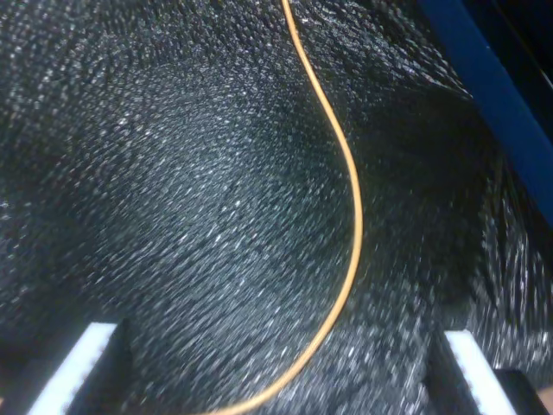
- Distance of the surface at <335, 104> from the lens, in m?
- Approximately 0.507 metres.
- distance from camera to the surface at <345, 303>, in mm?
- That's 417 millimetres.
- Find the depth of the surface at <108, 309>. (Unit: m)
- I'd say 0.413 metres.
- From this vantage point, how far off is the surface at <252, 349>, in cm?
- 40.2 centimetres, roughly.
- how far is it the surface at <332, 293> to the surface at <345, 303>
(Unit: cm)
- 1.3 centimetres or so.
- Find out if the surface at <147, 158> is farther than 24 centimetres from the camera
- yes
